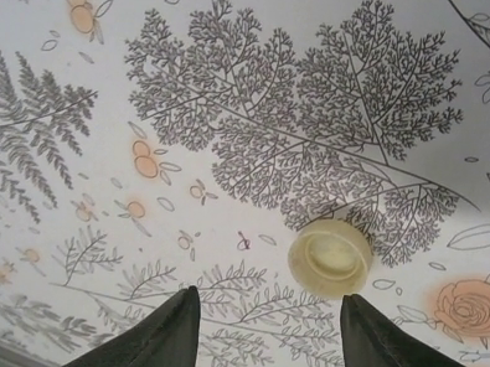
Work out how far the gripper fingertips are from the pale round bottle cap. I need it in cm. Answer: Around 4.9 centimetres.
